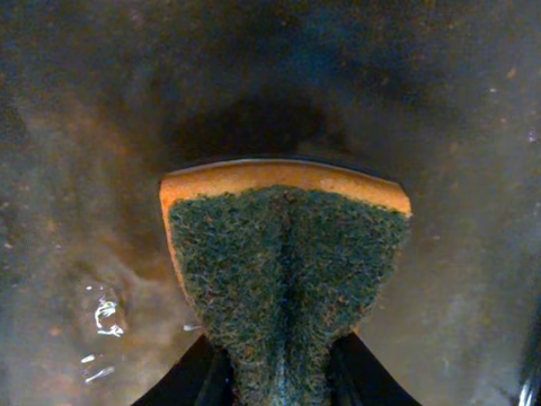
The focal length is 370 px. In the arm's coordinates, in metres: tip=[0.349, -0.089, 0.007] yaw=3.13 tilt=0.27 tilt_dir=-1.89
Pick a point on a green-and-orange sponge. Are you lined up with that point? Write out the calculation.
Green-and-orange sponge: at (289, 271)
Where the gripper would land: (277, 333)
Offset right in the image ≈ 0.001 m
Offset up in the image ≈ 0.022 m
Image right, in the arm's axes = (cos(yaw), sin(yaw)) = (cos(3.13), sin(3.13)) = (-1.000, 0.012)
Image up, in the arm's axes = (-sin(yaw), cos(yaw)) = (-0.012, -1.000)
Move = offset right × image right + offset up × image up = 0.001 × (-1.000, 0.012) + 0.022 × (-0.012, -1.000) = (-0.001, -0.022) m
Target = tip + move = (0.349, -0.089) + (-0.001, -0.022) = (0.348, -0.111) m
Length of the move = √((-0.001)² + (-0.022)²) = 0.022 m
Lined up (within 0.02 m)? 0.022 ≥ 0.02, so no
